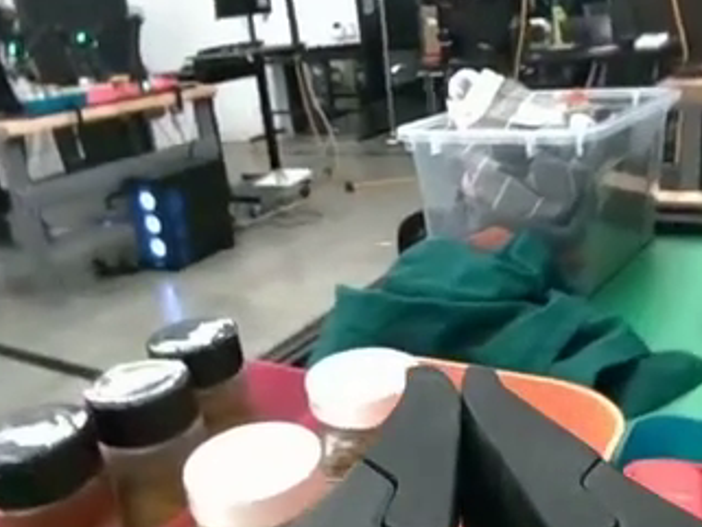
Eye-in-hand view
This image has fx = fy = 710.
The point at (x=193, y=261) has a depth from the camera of 349.0 cm.
